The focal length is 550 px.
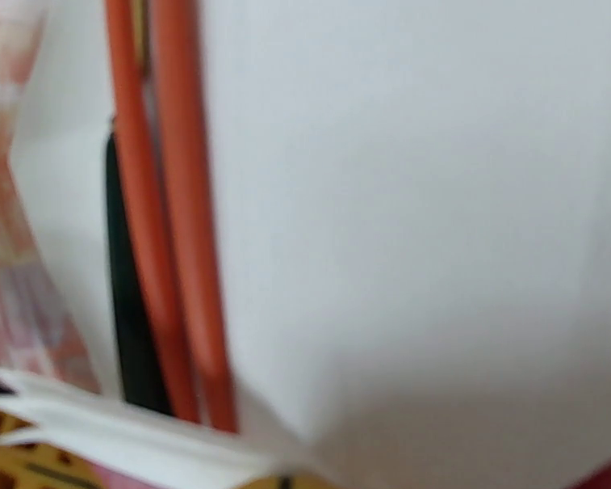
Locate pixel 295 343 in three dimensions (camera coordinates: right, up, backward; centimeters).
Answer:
(-0.2, -1.6, -8.6)

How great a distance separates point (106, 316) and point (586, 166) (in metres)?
0.140

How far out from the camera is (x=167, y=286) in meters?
0.105

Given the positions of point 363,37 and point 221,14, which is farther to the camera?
point 221,14

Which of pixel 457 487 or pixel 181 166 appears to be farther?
pixel 181 166

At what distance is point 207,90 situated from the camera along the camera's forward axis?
3.64 inches

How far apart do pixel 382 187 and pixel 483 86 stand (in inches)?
0.75

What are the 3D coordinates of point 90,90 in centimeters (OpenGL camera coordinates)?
(-6.0, 4.3, -13.9)

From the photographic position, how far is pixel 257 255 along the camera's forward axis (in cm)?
8.9

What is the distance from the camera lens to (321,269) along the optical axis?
7.9 centimetres

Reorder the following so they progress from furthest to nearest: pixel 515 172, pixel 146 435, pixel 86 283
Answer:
1. pixel 86 283
2. pixel 146 435
3. pixel 515 172

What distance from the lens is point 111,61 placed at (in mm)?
103

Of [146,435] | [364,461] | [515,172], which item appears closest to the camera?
[515,172]

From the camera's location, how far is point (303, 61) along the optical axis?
0.075 meters

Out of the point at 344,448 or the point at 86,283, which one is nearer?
the point at 344,448

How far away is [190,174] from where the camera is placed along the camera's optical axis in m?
0.094

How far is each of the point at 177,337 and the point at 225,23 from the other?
0.062 m

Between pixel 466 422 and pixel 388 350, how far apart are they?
15mm

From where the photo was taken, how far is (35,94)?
18.7 cm

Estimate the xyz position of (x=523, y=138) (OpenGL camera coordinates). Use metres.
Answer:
(0.024, 0.011, -0.054)

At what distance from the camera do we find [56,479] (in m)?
0.126

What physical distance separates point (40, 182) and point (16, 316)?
0.132m
